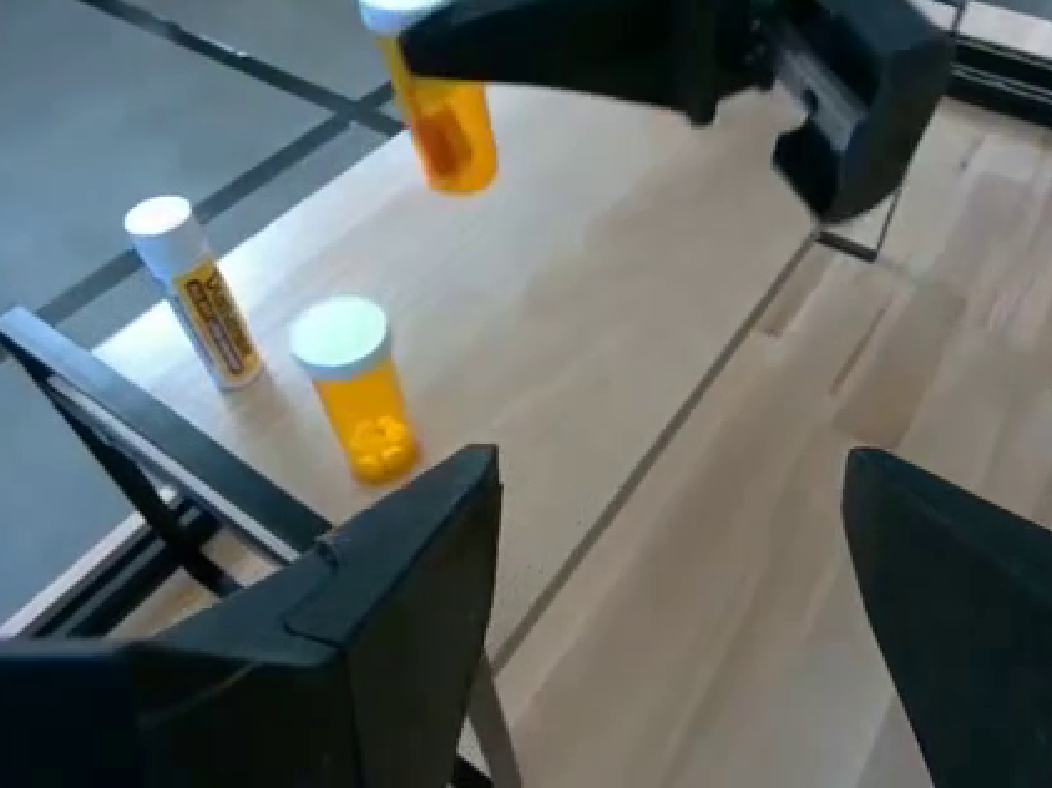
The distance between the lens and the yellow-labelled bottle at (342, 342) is 22 cm.
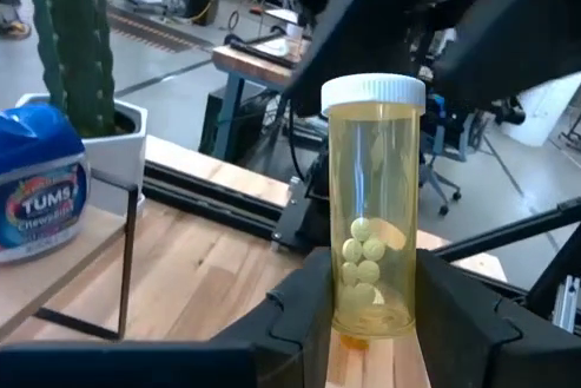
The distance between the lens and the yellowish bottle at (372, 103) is 9 cm.
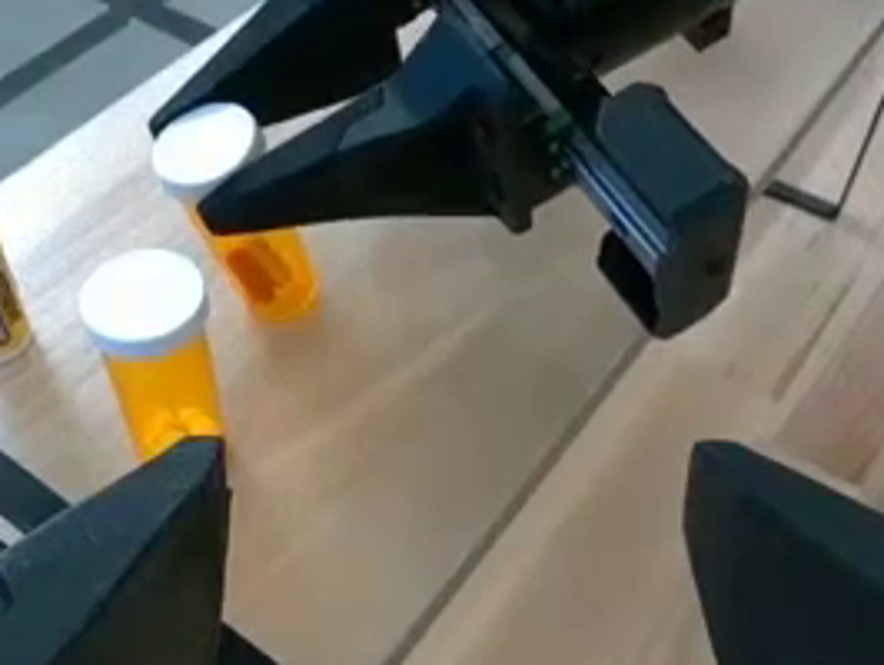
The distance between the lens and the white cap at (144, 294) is 23 cm.
